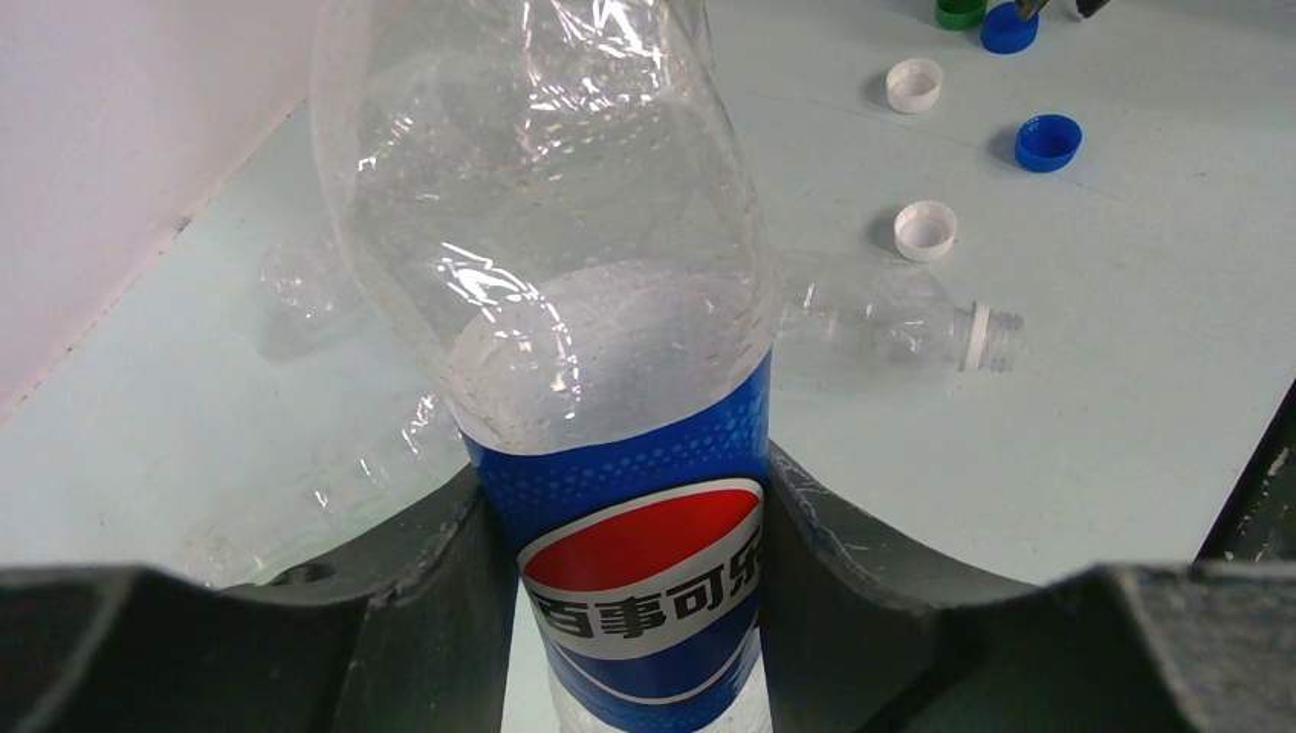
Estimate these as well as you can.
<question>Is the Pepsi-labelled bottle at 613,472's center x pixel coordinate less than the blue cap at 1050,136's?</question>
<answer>yes</answer>
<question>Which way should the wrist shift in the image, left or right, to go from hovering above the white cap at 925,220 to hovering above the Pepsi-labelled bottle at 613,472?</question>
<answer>left</answer>
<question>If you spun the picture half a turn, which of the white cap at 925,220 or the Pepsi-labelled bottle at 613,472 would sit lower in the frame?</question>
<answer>the white cap</answer>
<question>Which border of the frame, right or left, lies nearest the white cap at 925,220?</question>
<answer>right</answer>
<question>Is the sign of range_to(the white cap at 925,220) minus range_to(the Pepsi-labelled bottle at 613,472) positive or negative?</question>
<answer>positive</answer>
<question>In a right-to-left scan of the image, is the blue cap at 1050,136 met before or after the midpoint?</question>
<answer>before</answer>
